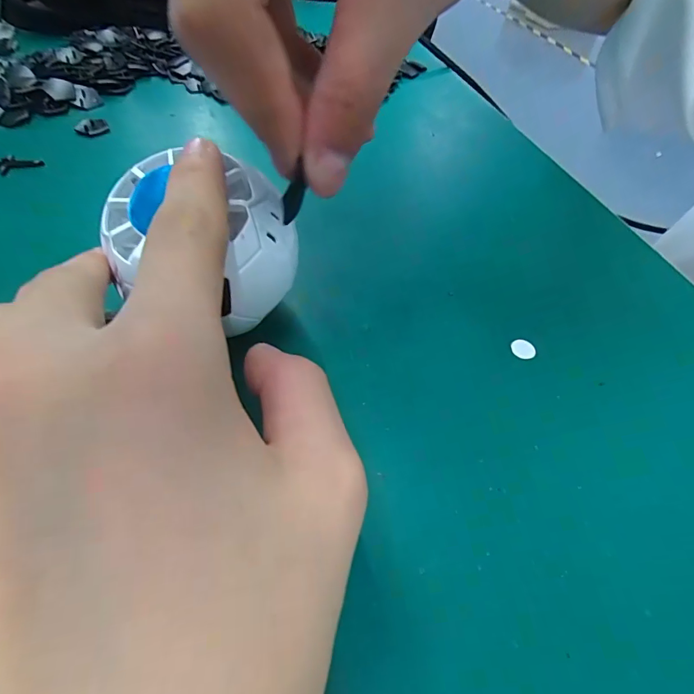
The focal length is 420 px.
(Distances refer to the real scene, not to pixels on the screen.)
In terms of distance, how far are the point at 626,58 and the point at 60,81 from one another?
0.356 meters

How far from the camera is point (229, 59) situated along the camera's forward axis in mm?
96

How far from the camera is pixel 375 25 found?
0.333 ft

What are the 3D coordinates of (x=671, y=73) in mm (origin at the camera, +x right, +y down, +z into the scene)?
(188, -158, 243)

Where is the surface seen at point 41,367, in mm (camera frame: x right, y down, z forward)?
(-51, 3, 70)

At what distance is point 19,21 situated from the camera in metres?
0.351

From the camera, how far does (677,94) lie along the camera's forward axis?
0.821 ft

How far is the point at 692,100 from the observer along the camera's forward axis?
0.811 feet

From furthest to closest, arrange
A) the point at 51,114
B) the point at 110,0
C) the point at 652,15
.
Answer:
the point at 110,0 > the point at 51,114 > the point at 652,15

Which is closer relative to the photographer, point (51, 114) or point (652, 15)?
point (652, 15)

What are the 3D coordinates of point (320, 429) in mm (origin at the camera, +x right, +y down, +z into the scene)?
(-6, 19, 97)

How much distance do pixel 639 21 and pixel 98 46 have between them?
1.214ft

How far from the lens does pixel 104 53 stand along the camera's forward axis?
0.322 metres

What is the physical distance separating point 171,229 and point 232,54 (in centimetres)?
4.2

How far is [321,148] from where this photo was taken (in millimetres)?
115

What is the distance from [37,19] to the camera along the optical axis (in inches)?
13.82

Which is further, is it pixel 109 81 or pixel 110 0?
pixel 110 0

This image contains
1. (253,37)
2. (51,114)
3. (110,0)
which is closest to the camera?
(253,37)

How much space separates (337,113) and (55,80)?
0.910 feet

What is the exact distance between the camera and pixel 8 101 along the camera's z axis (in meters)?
0.265

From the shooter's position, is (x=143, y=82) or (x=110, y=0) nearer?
(x=143, y=82)

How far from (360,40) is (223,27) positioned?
33 millimetres
